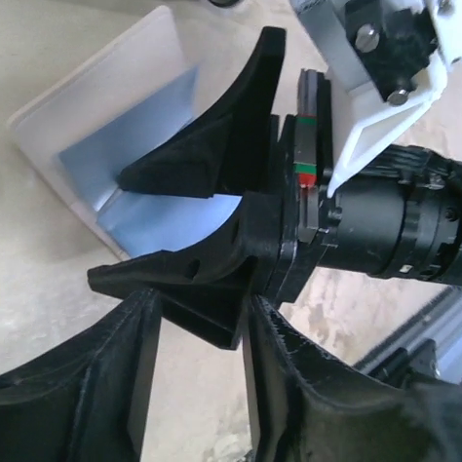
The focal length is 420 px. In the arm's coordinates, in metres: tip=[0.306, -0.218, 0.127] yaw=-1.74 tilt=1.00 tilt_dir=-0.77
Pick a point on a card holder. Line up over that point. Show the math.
Card holder: at (95, 111)
Where the gripper would land: (124, 278)
Gap right in the image ≈ 0.014 m (measured parallel to the ground, though from here the point appears left of the landing spot)
Gap up in the image ≈ 0.085 m
Image right, in the arm's axes = (cos(yaw), sin(yaw)) = (cos(-1.74), sin(-1.74)) = (-0.168, -0.986)
Image up, in the arm's axes = (-sin(yaw), cos(yaw)) = (0.986, -0.168)
Move = gap right × image right + gap up × image up = 0.014 × (-0.168, -0.986) + 0.085 × (0.986, -0.168) = (0.081, -0.028) m
New position = tip + move = (0.306, -0.218) + (0.081, -0.028) = (0.387, -0.246) m
Distance to move = √(0.081² + (-0.028)²) = 0.086 m
Already lined up (within 0.02 m)? 0.086 ≥ 0.02, so no
